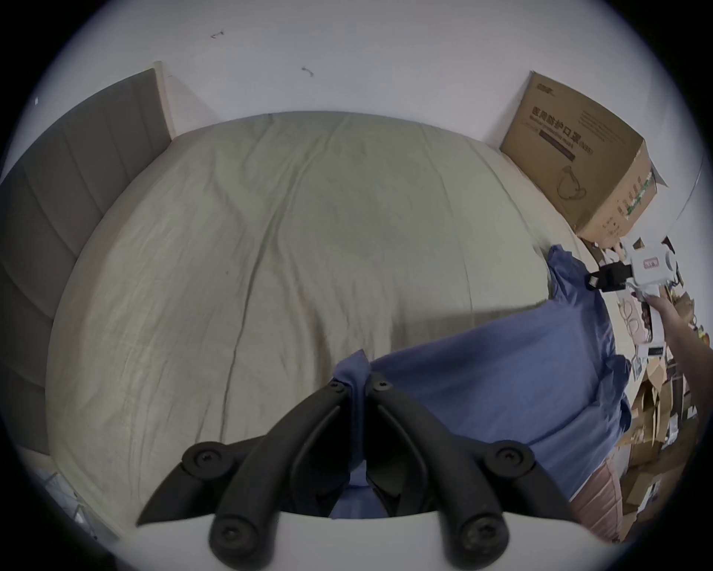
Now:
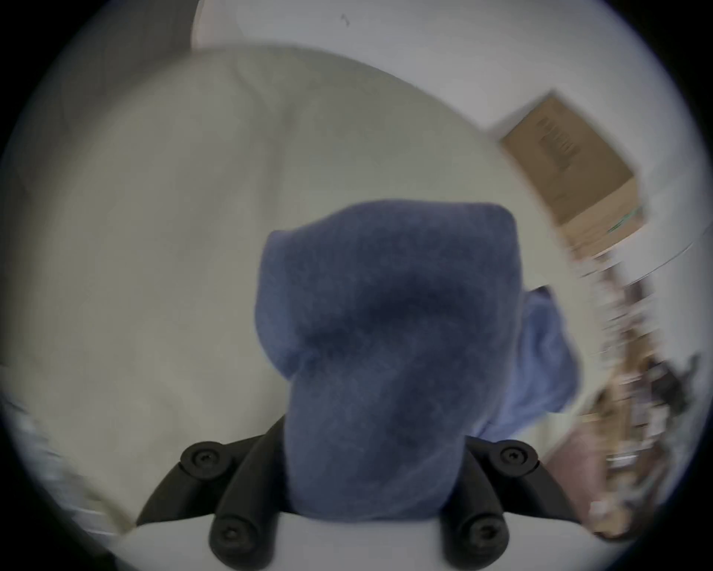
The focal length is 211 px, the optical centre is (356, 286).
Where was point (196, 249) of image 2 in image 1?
[212, 415]
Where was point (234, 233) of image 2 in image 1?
[240, 399]
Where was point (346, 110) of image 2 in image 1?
[325, 194]
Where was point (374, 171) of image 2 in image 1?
[365, 283]
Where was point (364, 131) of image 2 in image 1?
[348, 221]
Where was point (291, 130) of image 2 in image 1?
[268, 249]
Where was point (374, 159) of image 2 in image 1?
[364, 263]
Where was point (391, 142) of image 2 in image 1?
[380, 224]
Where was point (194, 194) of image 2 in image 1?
[193, 356]
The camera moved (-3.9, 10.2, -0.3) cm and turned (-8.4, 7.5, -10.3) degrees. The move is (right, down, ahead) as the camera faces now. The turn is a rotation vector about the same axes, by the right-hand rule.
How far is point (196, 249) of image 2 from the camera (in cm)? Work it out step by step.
In image 1: (212, 415)
Lens distortion: too large to triangulate
Depth: about 14.0 cm
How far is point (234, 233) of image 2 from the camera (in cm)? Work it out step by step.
In image 1: (240, 399)
Lens distortion: too large to triangulate
Depth: about 15.5 cm
